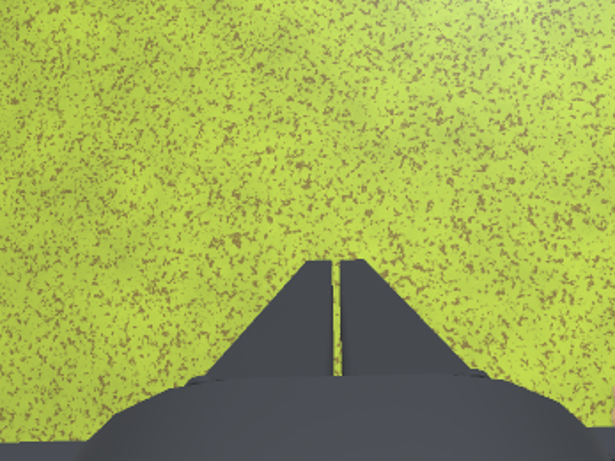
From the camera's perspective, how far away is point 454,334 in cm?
41.0

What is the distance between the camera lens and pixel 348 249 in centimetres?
43.6

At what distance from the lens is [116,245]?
0.48 m

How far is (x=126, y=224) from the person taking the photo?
47.8 cm

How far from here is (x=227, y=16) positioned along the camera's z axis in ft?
1.60

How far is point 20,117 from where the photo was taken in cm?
51.5

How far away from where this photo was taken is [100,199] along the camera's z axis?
1.596 ft
